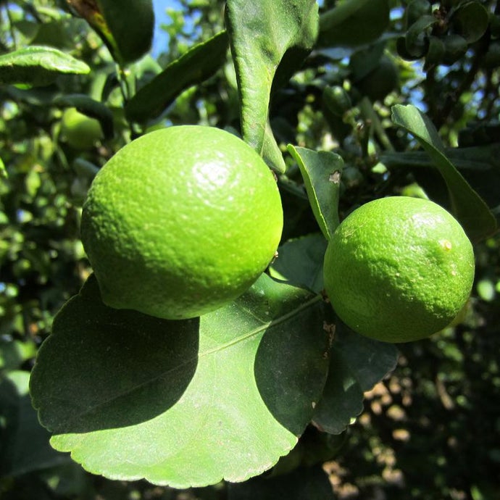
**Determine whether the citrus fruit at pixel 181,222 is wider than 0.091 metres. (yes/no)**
No.

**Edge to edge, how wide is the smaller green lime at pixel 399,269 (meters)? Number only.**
0.045

